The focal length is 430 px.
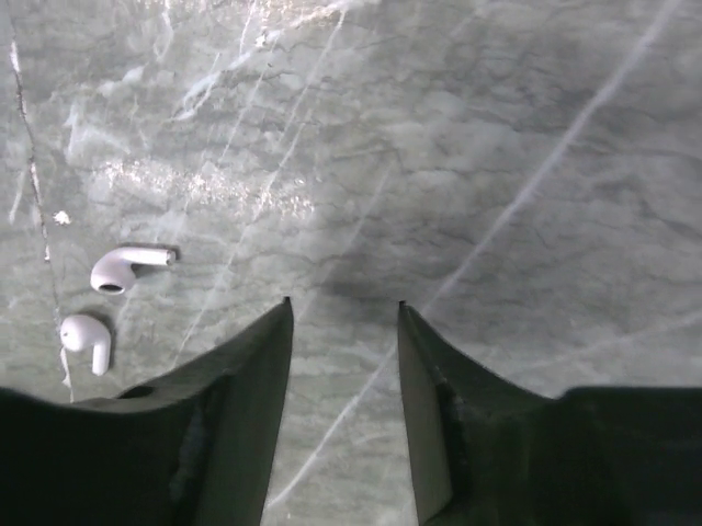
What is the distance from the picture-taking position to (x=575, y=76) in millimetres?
129

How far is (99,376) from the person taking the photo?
0.651 feet

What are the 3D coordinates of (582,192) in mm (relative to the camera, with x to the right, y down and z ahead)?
(75, -23, 143)

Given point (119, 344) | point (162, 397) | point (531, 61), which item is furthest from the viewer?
point (119, 344)

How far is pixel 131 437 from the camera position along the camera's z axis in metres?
0.048

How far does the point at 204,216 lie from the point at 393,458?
138 millimetres

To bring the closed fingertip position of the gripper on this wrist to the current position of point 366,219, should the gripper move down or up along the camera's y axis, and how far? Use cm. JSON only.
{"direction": "up", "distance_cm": 3.3}

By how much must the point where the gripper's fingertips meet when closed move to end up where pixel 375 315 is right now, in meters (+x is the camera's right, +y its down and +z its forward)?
(0.012, 0.003, 0.021)

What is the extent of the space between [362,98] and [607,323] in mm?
122

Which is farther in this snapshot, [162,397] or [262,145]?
[262,145]

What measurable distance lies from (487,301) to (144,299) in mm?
139

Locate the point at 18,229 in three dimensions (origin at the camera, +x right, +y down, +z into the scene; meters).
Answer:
(-0.136, -0.012, 0.171)

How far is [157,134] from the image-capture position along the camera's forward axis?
0.150 meters

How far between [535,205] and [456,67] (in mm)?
53

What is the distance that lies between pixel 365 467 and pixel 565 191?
151 millimetres

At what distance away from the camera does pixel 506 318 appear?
165mm

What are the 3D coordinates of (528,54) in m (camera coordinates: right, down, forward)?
(0.051, -0.062, 0.128)

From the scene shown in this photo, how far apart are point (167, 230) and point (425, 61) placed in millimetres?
111

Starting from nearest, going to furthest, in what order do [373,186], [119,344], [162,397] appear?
1. [162,397]
2. [373,186]
3. [119,344]

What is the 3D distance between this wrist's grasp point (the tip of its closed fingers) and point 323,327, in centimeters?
2.9

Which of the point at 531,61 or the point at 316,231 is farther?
the point at 316,231

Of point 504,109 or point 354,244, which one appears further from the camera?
point 354,244

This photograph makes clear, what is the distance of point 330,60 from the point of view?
0.135 metres

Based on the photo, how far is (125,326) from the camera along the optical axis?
0.185m

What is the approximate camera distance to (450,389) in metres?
0.077

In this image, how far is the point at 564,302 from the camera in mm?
160

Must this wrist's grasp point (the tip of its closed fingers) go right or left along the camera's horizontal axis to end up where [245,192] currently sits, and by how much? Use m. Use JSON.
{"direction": "left", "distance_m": 0.036}
